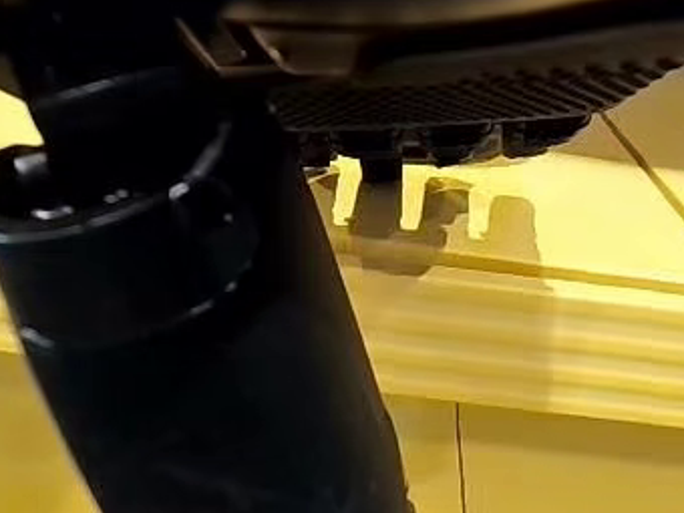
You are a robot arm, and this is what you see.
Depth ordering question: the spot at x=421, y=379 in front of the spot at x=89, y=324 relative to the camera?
nope
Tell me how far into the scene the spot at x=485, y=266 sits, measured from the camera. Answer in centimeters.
17.1 centimeters
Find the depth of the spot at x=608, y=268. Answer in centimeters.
16.9 centimeters
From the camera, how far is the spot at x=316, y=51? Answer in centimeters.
6.3 centimeters
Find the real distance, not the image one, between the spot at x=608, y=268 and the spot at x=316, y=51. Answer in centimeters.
13.4 centimeters
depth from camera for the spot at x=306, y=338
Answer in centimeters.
7.2 centimeters
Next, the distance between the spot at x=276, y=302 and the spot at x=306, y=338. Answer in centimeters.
0.6 centimeters
